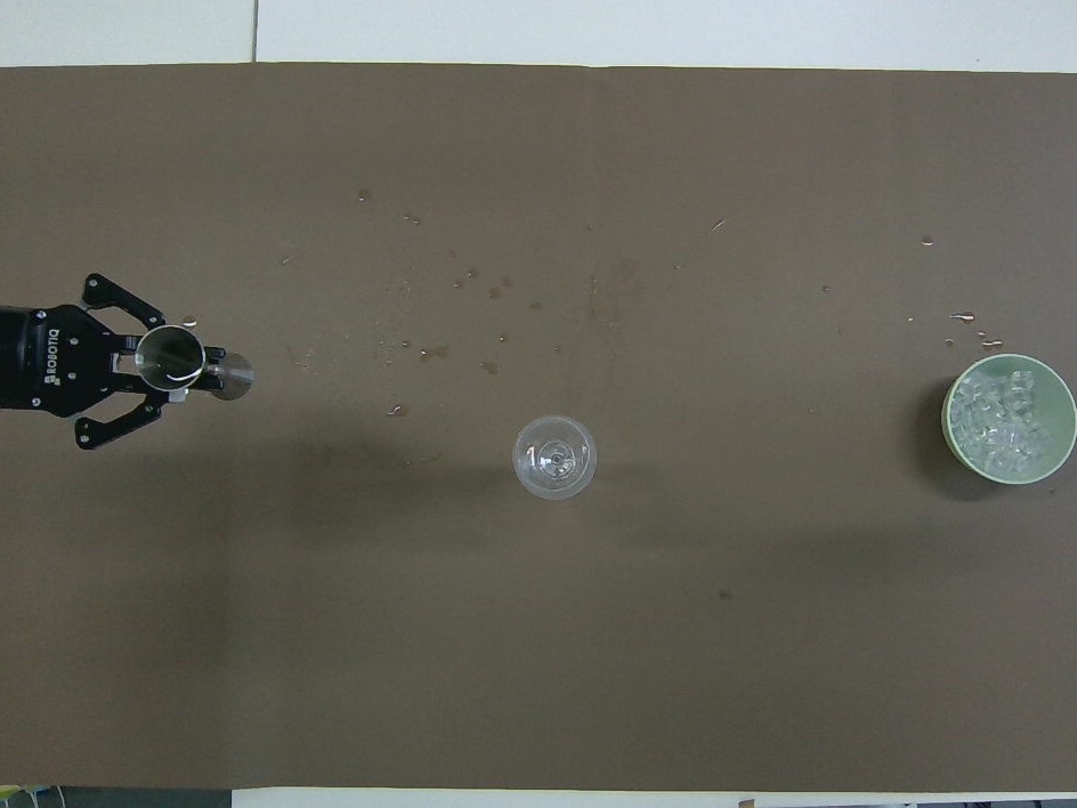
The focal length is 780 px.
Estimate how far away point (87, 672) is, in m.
0.816
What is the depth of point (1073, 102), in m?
0.893
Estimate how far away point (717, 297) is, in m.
0.870
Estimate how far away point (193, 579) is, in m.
0.834
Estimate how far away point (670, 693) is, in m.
0.819
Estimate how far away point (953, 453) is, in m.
0.833
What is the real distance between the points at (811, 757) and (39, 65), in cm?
115.6
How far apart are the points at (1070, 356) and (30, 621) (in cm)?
115.4
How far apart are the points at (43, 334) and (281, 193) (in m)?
0.371
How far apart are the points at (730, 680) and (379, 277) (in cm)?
57.9
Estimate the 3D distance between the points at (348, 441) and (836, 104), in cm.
66.7
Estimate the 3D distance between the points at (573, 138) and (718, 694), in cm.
62.8
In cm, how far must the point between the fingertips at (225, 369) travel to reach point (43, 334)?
12.2
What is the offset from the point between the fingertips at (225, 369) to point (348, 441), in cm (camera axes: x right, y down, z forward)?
3.2, 7.0, 22.7
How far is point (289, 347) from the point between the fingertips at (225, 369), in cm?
24.4
